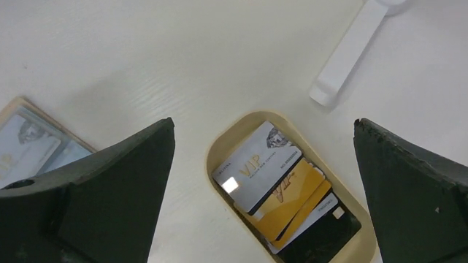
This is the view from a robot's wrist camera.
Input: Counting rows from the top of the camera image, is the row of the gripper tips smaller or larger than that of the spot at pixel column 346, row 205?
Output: smaller
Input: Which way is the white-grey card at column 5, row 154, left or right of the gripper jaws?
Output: left
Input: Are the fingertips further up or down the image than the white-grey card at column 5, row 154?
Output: up
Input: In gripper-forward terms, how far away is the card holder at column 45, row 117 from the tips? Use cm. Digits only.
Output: 10.4
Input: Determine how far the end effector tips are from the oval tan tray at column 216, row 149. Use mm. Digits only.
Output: 184
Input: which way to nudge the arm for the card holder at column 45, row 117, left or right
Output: left
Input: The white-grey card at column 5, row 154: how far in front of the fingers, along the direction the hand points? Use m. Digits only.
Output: 0.064
